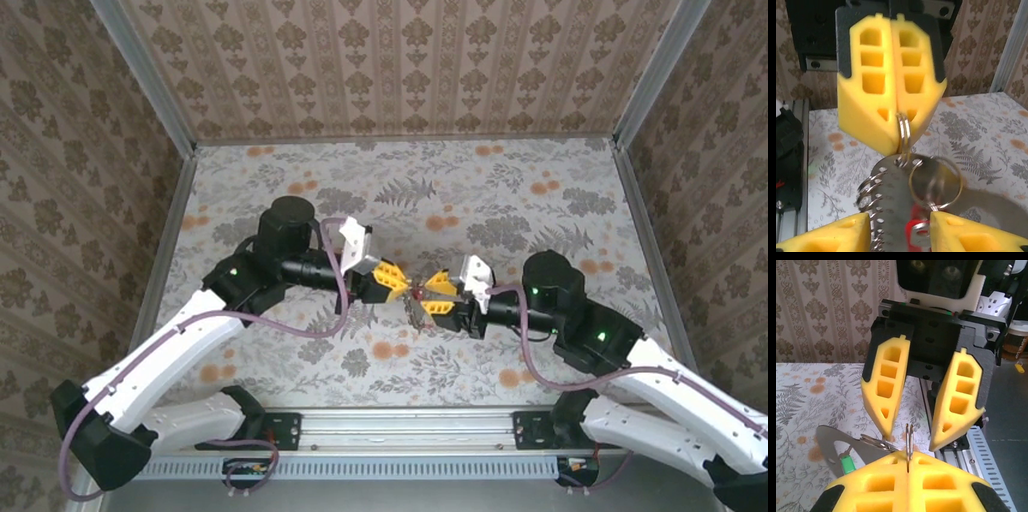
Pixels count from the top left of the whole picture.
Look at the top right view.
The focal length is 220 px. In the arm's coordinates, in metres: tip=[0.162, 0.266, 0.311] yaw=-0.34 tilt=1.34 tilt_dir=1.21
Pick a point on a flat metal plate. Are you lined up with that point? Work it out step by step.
Flat metal plate: pixel (899, 200)
Going straight down, the gripper lands at: (897, 244)
Error right in the image ≈ -0.001 m
Error up in the image ≈ 0.010 m
Image right, in the arm's axes = (cos(yaw), sin(yaw)) = (cos(-0.34), sin(-0.34)) = (0.943, -0.333)
Image up, in the arm's axes = (-sin(yaw), cos(yaw)) = (0.333, 0.943)
Move = error right · image right + error up · image up = -0.001 · (0.943, -0.333) + 0.010 · (0.333, 0.943) = (0.002, 0.010) m
Target = tip + move = (0.162, 0.266) + (0.002, 0.010) = (0.164, 0.276) m
Length of the move = √(0.002² + 0.010²) = 0.010 m
Lined up (within 0.02 m)? 0.010 < 0.02, so yes
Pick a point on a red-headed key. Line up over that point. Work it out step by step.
Red-headed key: pixel (922, 243)
Going straight down, the gripper lands at: (897, 244)
Error right in the image ≈ 0.012 m
Error up in the image ≈ -0.001 m
Image right, in the arm's axes = (cos(yaw), sin(yaw)) = (cos(-0.34), sin(-0.34)) = (0.943, -0.333)
Image up, in the arm's axes = (-sin(yaw), cos(yaw)) = (0.333, 0.943)
Move = error right · image right + error up · image up = 0.012 · (0.943, -0.333) + (-0.001) · (0.333, 0.943) = (0.011, -0.005) m
Target = tip + move = (0.162, 0.266) + (0.011, -0.005) = (0.173, 0.261) m
Length of the move = √(0.011² + (-0.005)²) = 0.012 m
Lined up already (within 0.02 m)? 0.012 < 0.02, so yes
